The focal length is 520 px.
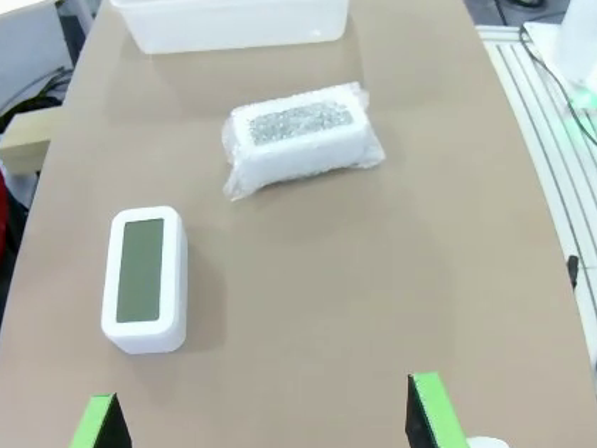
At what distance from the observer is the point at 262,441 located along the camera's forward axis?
1.364 feet

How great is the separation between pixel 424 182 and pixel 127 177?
13.31 inches

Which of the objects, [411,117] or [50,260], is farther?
[411,117]

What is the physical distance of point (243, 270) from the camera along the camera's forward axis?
50.6 cm

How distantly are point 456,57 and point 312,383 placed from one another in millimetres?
482

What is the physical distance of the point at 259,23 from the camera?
0.65 m

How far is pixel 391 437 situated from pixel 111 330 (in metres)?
0.26

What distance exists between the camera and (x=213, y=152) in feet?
1.94

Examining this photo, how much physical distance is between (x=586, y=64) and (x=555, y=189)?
0.27 metres

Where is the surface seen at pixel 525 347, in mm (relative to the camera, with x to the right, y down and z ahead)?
(217, 114, 450)

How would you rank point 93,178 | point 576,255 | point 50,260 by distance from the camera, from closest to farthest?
point 50,260, point 93,178, point 576,255

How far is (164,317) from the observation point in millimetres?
433

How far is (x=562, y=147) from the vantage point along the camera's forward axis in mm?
756

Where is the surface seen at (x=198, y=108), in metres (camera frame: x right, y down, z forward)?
(-0.125, -0.146, 0.633)

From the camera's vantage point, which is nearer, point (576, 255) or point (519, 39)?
point (576, 255)

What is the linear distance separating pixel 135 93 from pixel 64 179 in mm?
158

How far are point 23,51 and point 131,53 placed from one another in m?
1.98

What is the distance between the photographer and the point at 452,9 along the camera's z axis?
73.4cm

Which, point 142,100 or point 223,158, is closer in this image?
point 223,158

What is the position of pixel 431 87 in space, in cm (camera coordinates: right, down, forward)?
(17.3, -17.6, 63.9)

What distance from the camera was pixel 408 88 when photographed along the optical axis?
2.092 feet

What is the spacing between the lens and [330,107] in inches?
21.59

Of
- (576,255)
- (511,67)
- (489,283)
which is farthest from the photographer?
(511,67)
